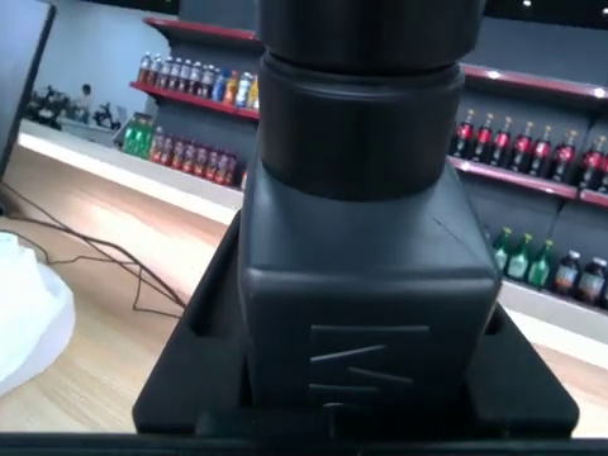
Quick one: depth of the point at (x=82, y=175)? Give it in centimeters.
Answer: approximately 69.0 centimeters
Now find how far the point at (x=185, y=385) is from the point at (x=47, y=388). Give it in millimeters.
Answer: approximately 373 millimeters
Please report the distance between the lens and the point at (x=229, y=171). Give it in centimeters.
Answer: approximately 191.2 centimeters
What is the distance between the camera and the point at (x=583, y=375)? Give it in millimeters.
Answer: approximately 402 millimeters
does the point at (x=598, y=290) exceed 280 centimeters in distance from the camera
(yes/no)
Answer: no
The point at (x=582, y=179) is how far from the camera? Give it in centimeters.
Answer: approximately 155.5 centimeters
